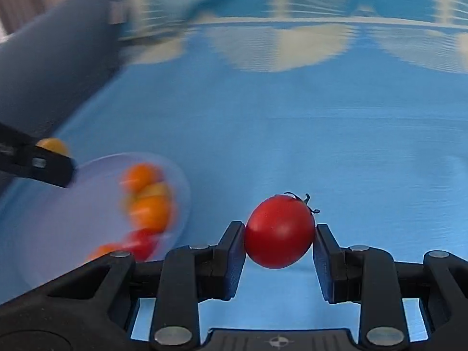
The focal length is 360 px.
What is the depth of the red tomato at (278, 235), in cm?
13.6
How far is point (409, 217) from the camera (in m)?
0.304
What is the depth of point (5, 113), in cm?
39.7
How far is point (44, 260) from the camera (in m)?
0.303
